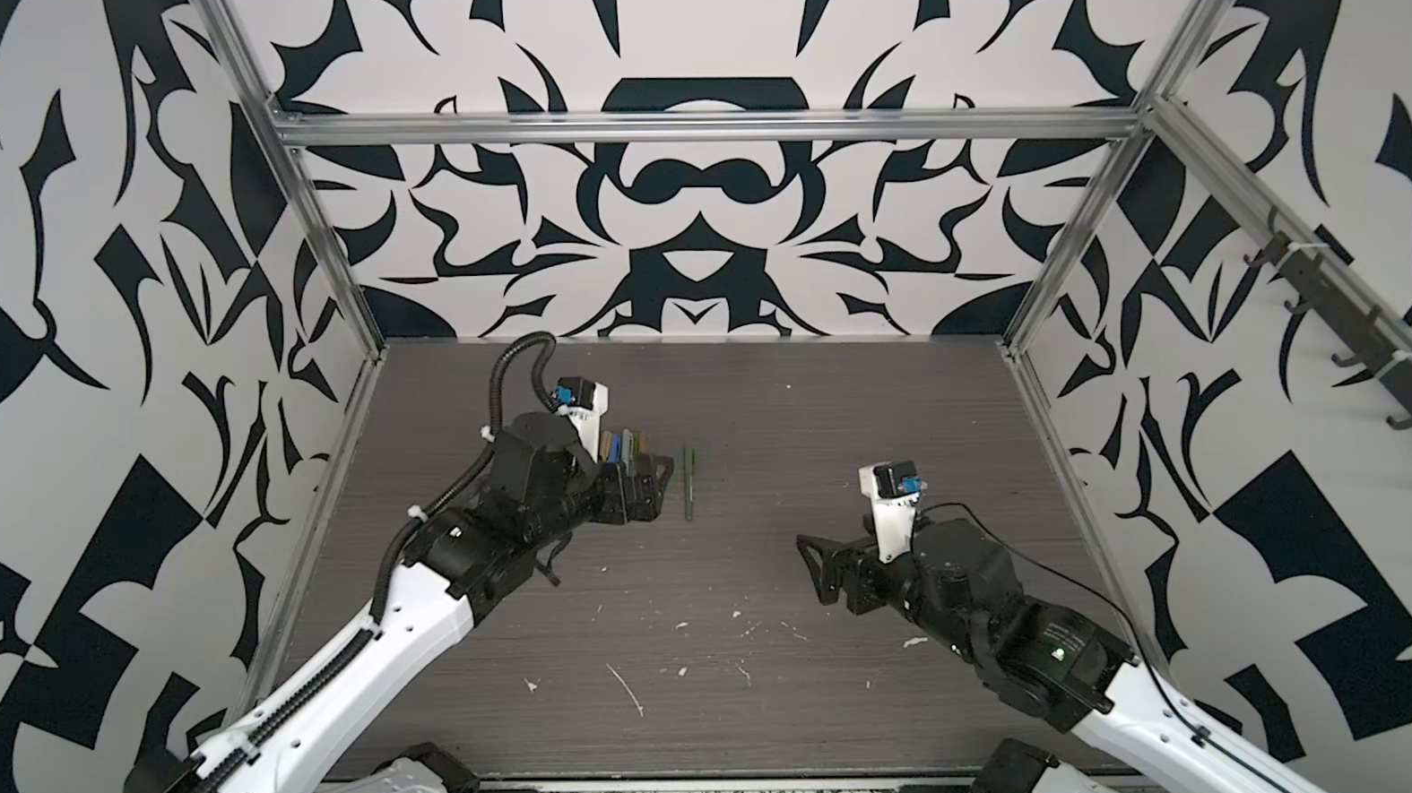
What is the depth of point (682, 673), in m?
0.864
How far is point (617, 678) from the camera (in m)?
0.860
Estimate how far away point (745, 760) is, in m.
0.798
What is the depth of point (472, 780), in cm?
67.3
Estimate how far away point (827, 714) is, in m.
0.834
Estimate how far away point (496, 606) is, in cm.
55.3
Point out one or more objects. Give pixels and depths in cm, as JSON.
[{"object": "dark green pen", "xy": [722, 465], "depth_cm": 107.4}]
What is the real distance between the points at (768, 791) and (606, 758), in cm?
19.1
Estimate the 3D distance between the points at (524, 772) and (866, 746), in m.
0.404
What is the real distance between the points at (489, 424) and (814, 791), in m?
0.575
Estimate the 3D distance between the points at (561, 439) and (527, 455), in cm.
3.8
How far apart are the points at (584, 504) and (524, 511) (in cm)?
9.7
